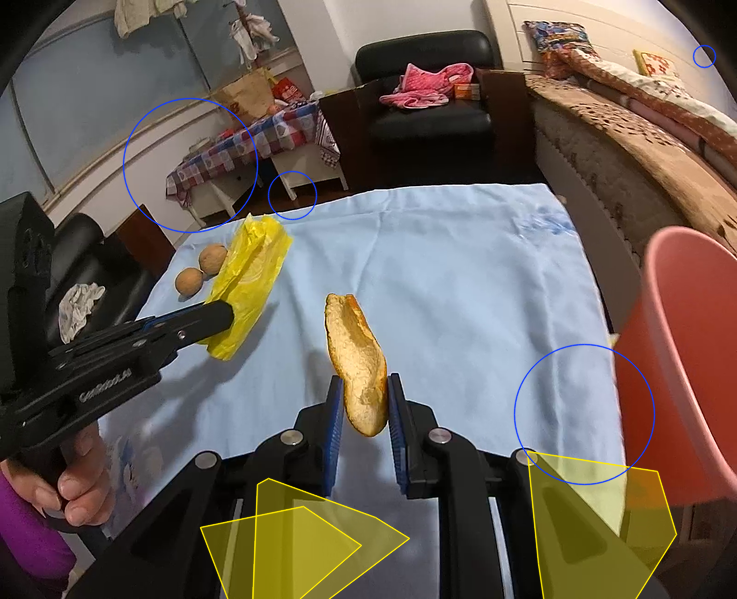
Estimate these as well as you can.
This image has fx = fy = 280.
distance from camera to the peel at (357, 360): 12.7 cm
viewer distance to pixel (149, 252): 86.1 cm
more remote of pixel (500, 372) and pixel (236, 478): pixel (500, 372)
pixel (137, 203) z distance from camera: 130.3 cm
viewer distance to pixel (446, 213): 23.4 cm
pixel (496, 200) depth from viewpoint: 22.0 cm
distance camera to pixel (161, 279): 33.7 cm
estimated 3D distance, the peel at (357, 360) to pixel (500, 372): 8.3 cm
